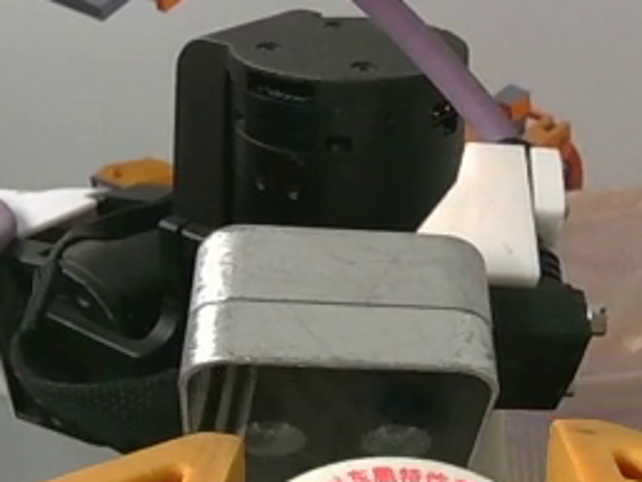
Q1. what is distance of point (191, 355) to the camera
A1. 13.0 cm

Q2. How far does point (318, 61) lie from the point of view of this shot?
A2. 22.3 cm

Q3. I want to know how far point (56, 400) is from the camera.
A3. 28.4 cm

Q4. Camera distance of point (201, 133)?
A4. 24.7 cm

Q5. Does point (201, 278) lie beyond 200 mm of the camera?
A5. no

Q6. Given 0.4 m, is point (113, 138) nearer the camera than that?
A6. no

